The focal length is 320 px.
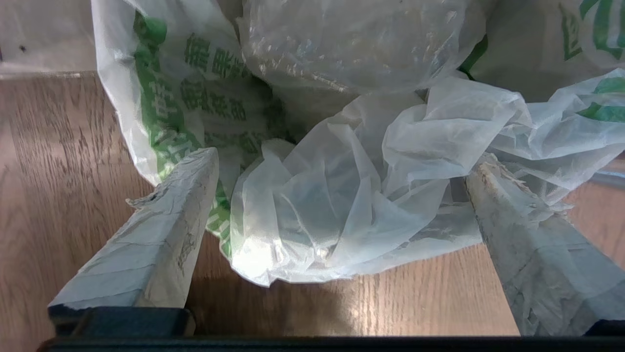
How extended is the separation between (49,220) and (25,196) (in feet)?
0.17

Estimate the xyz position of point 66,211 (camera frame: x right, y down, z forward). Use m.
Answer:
(-0.384, 0.051, 0.484)

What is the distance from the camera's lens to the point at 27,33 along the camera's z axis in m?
0.43

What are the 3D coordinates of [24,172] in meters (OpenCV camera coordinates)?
(-0.443, -0.009, 0.478)

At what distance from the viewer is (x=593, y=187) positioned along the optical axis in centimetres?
39.0

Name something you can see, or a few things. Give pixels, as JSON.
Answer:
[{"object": "trash bag", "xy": [337, 195]}]

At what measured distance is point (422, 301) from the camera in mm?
446

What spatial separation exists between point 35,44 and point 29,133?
127mm

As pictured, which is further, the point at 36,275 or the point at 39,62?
the point at 36,275

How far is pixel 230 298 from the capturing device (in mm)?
477

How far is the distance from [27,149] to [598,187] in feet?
2.60

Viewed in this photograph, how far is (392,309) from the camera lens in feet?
1.49

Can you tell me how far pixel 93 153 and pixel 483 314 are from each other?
606 mm

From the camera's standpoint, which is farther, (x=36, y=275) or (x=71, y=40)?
(x=36, y=275)

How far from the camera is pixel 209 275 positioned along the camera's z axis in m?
0.47

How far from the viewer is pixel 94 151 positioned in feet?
1.50

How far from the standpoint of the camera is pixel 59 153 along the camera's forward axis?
1.526 feet
